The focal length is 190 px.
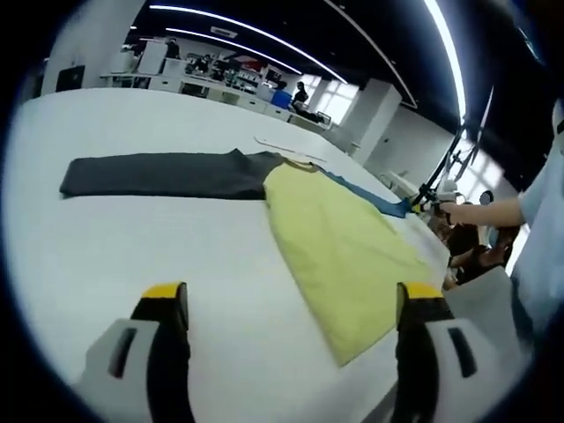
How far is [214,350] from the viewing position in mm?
91

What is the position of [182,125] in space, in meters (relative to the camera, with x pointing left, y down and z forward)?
(0.271, -0.204, 0.377)

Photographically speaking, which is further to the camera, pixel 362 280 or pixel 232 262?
pixel 362 280

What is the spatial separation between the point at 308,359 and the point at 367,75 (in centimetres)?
555.6

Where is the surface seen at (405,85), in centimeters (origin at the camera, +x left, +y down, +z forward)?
(-265.7, -279.7, 298.9)

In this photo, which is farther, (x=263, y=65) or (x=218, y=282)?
(x=263, y=65)

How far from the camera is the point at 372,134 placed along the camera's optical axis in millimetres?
3912

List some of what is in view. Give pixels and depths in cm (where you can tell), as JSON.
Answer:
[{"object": "dark grey sleeve", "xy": [162, 174], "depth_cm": 20.7}, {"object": "blue sleeve", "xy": [367, 196]}, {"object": "garment", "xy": [326, 230], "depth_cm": 27.2}, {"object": "white tabletop", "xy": [133, 239], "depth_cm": 12.2}]

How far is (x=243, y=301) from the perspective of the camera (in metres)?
0.14

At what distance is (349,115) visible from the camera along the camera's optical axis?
4081 mm

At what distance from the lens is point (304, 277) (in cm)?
18.5

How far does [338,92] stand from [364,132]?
8.265ft

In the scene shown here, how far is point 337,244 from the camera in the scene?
256mm

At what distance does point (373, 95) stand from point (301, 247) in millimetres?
4745

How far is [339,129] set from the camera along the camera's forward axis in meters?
2.90

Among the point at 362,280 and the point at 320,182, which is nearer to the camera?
the point at 362,280

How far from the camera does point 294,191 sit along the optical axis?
0.33 metres

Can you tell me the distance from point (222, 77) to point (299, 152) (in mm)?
5400
